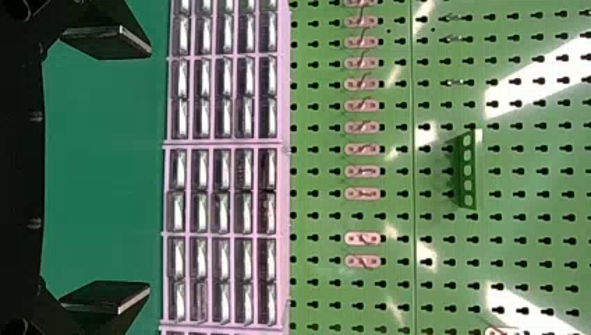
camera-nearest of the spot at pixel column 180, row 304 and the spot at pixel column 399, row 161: spot at pixel column 180, row 304
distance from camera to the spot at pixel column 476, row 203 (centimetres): 59
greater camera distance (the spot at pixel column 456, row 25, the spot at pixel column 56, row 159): spot at pixel column 456, row 25
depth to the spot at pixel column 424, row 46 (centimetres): 68
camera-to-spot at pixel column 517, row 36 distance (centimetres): 67
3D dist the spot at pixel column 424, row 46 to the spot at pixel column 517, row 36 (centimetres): 21
